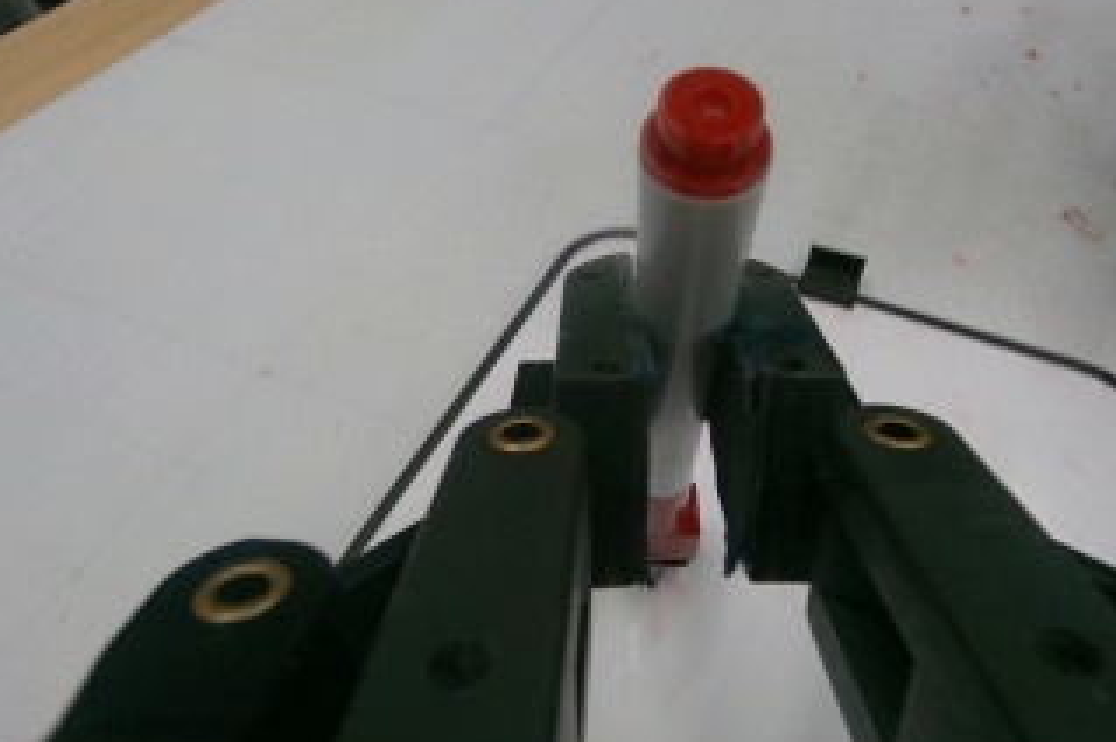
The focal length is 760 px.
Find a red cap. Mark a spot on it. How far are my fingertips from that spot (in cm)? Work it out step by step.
Where the fingertips would meet: pixel (663, 338), depth: about 10.8 cm
Red cap: pixel (704, 134), depth: about 6.3 cm
Ahead = object depth - fingertip depth = 6.3 - 10.8 = -4.5 cm
Right of the fingertips: about 0.2 cm
Down from the fingertips: about -1.5 cm
Distance = sqrt(ahead^2 + right^2 + down^2) = sqrt((-4.5)^2 + 0.2^2 + (-1.5)^2) = 4.7 cm
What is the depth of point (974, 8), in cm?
32.4
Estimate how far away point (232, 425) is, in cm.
18.5
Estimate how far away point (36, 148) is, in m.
0.253
